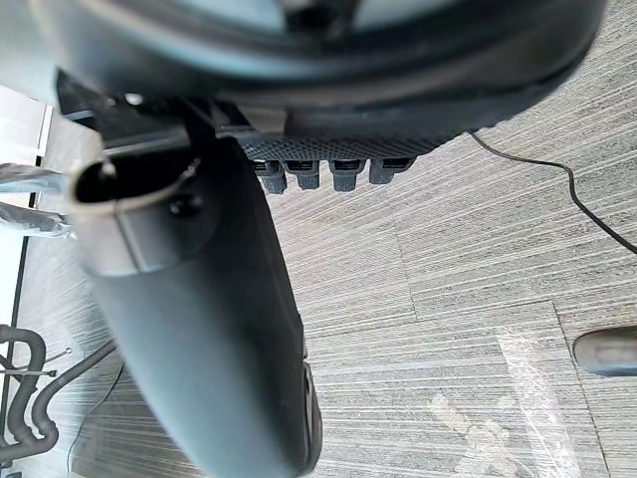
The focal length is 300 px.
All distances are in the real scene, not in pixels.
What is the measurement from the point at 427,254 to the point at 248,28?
0.687 metres

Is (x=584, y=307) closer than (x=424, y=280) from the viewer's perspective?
Yes

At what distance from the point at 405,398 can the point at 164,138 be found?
0.737m

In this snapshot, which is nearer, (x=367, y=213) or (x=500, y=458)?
(x=500, y=458)

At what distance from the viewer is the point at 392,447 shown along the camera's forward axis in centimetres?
66.0

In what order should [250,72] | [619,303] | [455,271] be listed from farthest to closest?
[455,271]
[619,303]
[250,72]

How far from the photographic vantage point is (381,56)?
1.81 inches

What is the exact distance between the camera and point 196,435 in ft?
0.197

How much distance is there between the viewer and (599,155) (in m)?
0.515

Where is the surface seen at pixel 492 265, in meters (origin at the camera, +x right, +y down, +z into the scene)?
(0.336, 0.045, 0.597)

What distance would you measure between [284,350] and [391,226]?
0.709 metres

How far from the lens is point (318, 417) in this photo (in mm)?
98

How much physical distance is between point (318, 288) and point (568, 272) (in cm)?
56.3

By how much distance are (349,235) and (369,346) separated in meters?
0.289

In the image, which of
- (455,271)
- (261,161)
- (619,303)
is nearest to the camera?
(261,161)

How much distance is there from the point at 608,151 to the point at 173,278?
708mm

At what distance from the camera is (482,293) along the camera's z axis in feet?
1.969

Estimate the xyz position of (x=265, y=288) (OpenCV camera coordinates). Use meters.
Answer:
(-0.012, 0.009, 0.060)

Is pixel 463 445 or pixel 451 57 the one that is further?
pixel 463 445

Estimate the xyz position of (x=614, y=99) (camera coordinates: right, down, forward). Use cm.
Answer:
(51.0, -25.2, 51.3)

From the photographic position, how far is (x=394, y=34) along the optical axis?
0.044 metres

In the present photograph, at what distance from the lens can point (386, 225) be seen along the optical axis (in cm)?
75.8

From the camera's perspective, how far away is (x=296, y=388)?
7.0 cm
